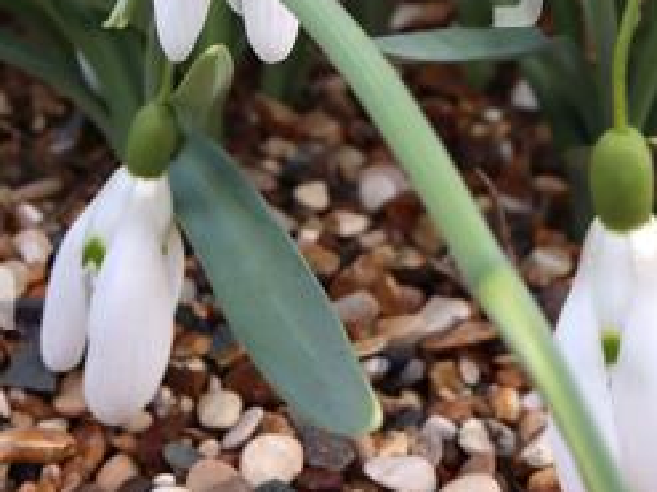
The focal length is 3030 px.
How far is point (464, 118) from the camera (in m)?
0.441
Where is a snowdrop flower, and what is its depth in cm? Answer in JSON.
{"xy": [642, 347], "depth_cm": 29.2}
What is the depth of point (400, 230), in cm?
41.5
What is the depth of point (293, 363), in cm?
32.0
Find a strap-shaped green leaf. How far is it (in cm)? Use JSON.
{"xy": [450, 222], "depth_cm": 27.3}
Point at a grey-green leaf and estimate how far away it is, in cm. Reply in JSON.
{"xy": [269, 293], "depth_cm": 32.8}
